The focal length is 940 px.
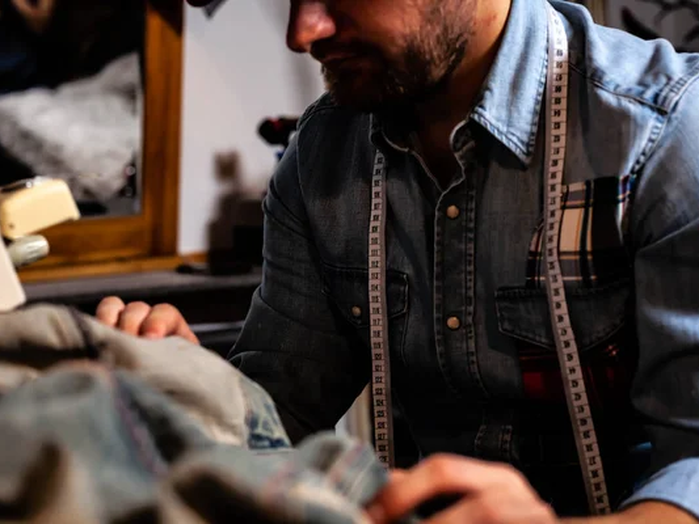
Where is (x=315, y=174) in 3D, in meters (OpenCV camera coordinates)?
(-0.04, -0.11, 1.14)

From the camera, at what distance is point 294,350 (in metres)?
1.12

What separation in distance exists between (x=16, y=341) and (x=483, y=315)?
0.56 metres

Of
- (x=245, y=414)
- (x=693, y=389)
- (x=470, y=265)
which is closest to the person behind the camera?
(x=245, y=414)

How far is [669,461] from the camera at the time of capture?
850mm

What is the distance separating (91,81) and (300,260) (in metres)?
1.09

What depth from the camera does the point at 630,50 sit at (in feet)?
3.31

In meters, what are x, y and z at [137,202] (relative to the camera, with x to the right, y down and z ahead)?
(-0.49, -0.14, 2.17)

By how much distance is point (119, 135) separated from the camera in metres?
2.10

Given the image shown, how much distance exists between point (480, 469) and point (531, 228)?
1.54 feet

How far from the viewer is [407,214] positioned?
3.48ft

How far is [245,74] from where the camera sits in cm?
230

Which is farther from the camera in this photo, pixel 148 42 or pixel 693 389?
pixel 148 42

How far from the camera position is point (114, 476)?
0.44 metres

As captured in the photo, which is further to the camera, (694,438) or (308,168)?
(308,168)

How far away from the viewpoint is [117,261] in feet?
7.10

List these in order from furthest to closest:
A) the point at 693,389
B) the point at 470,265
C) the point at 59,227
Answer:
1. the point at 59,227
2. the point at 470,265
3. the point at 693,389

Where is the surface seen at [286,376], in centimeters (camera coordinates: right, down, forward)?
(-7, 13, 110)

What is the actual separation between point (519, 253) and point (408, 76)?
0.22 m

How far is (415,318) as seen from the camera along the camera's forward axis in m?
1.06

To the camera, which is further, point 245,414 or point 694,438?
point 694,438

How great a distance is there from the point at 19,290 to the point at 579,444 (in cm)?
56

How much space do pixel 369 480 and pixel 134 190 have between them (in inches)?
69.1
